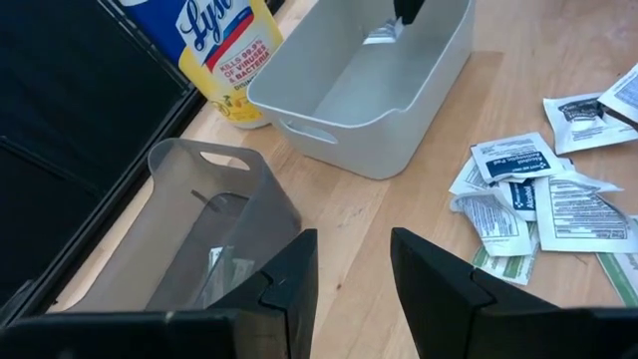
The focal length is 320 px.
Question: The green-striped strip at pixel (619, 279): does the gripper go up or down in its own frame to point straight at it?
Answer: Down.

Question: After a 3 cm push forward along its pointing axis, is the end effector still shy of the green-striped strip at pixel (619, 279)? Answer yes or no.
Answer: Yes.

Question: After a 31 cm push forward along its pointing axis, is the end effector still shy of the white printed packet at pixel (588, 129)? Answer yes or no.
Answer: No.

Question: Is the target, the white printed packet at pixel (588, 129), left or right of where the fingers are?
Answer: Right.

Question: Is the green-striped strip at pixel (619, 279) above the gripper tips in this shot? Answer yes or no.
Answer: No.

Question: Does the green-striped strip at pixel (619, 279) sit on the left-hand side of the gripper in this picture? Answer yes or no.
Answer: No.

